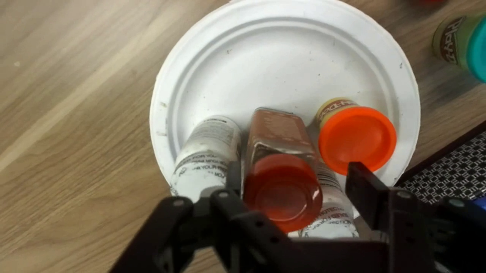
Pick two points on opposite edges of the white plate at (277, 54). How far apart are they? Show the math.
Physical size ≈ 20.1 cm
Edge pixels: (155, 86), (418, 94)
Size in the image = sqrt((418 - 155)^2 + (94 - 86)^2) = 263 px
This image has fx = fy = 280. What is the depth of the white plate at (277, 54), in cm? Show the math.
Depth = focal length * physical size / size in the image = 280 * 20.1 / 263 = 21.4 cm
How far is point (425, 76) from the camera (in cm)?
22.5
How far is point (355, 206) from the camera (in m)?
0.155
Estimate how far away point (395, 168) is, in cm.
23.6
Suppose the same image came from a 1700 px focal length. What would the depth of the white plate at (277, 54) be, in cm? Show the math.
Depth = focal length * physical size / size in the image = 1700 * 20.1 / 263 = 129.9 cm
